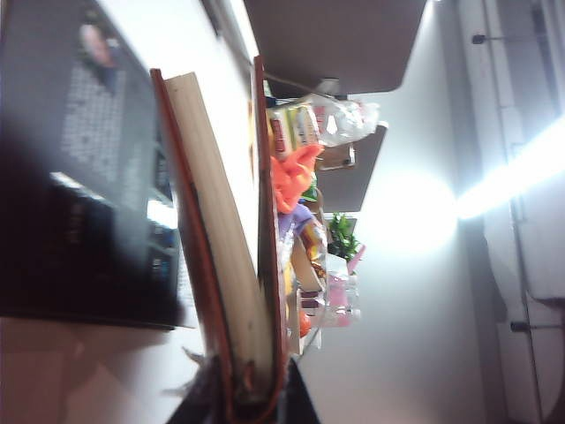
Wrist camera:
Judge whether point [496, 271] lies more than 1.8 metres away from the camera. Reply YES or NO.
YES.
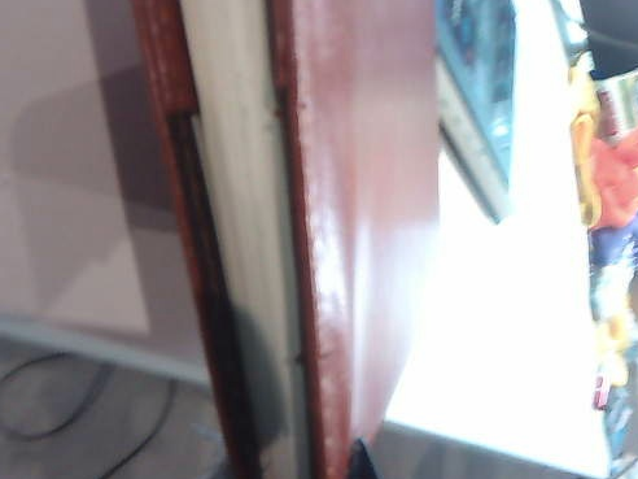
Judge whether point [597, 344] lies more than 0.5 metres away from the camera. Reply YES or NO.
YES.
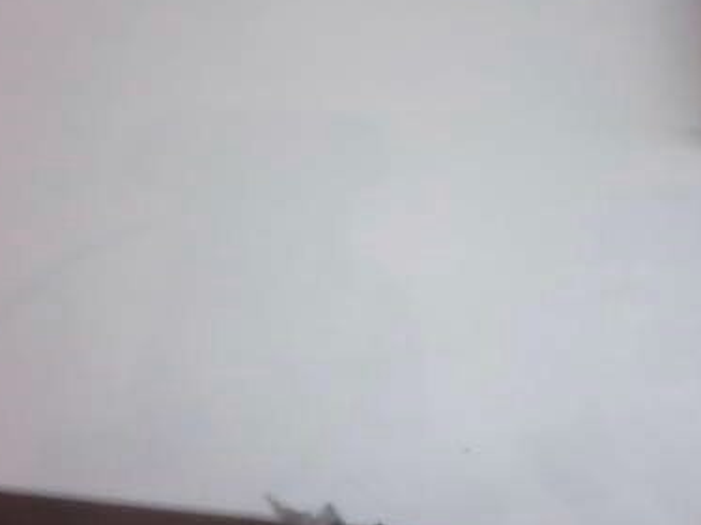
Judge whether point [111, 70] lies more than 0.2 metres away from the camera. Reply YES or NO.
YES.
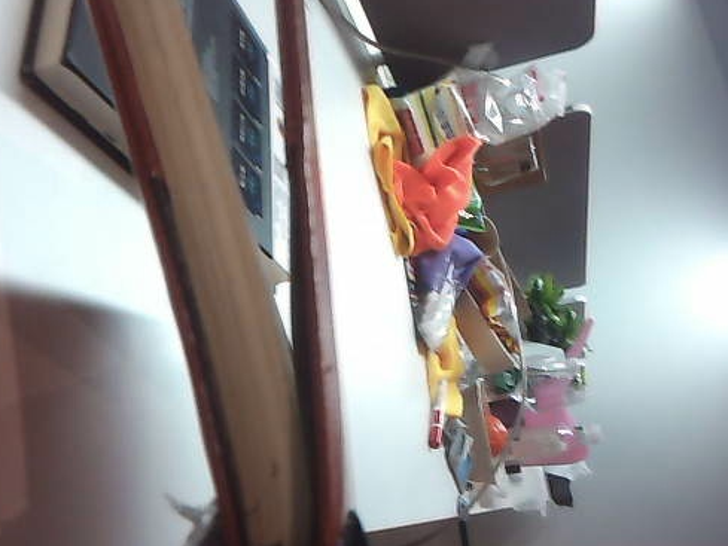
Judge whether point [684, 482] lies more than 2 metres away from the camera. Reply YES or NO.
YES.
